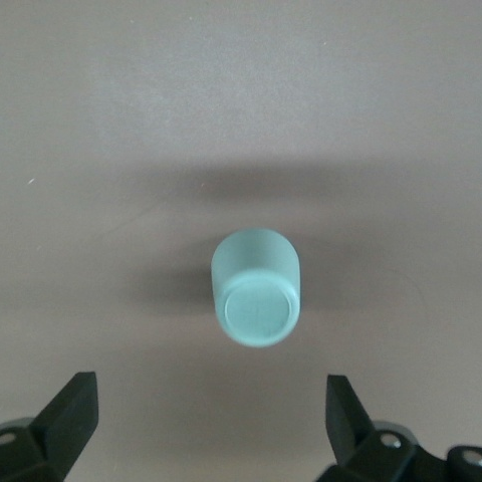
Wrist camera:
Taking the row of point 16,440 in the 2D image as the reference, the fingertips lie above it.
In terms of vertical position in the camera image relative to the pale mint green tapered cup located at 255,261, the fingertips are further down.
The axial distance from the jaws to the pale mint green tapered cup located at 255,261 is 4 inches.
